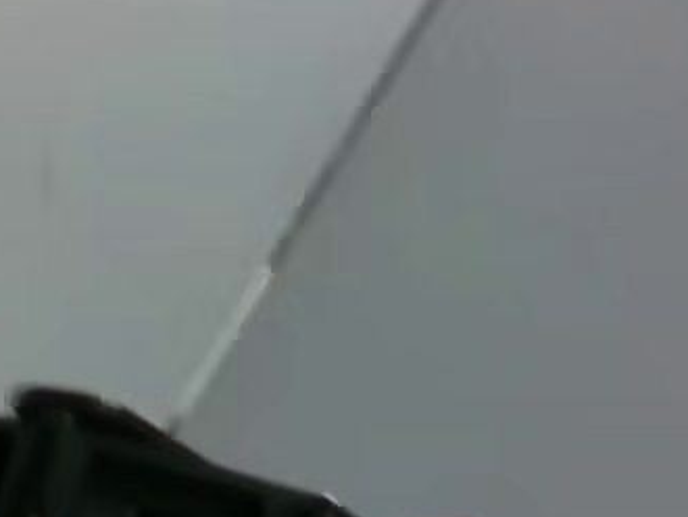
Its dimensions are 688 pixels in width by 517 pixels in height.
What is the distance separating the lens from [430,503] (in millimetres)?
630

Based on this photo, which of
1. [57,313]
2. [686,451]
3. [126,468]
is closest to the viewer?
[126,468]

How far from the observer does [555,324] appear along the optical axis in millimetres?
648

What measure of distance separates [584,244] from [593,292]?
3.1 cm

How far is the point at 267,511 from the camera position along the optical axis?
0.17 meters

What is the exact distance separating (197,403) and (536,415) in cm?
22.6

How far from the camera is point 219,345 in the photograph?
2.593 feet

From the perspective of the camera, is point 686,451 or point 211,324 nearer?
point 686,451

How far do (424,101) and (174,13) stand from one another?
0.16m

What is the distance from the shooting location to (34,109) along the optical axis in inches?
28.63

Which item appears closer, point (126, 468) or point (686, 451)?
point (126, 468)

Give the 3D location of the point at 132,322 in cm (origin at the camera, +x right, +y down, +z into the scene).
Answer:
(-12.9, 3.9, 76.4)

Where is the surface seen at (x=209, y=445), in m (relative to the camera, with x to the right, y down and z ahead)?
(-0.078, 0.109, 0.729)

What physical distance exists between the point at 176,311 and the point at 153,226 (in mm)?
56

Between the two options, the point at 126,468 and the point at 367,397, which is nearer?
the point at 126,468

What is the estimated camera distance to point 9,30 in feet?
2.36

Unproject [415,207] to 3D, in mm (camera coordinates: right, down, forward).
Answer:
(42, -30, 745)

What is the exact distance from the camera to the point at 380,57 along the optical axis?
832 millimetres

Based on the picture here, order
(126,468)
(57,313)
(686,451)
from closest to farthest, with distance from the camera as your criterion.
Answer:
(126,468), (686,451), (57,313)

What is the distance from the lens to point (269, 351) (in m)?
0.75

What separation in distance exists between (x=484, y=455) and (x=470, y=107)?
233 millimetres

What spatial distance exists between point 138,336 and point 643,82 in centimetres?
32.6

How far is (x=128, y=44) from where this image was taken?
29.62 inches
